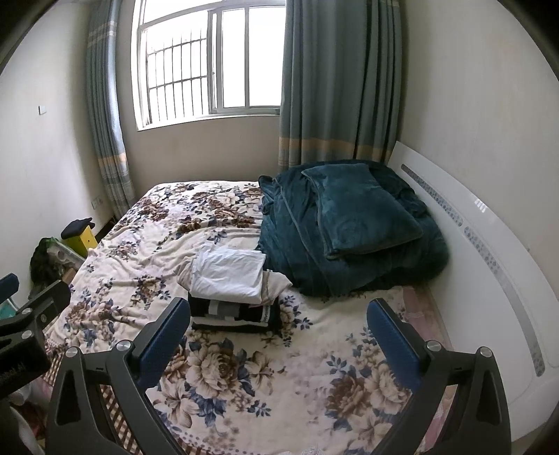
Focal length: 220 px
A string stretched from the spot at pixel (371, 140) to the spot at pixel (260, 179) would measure 3.1 ft.
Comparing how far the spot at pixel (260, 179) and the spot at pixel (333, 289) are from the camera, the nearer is the spot at pixel (333, 289).
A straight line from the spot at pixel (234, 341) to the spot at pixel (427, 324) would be 2.6 ft long.
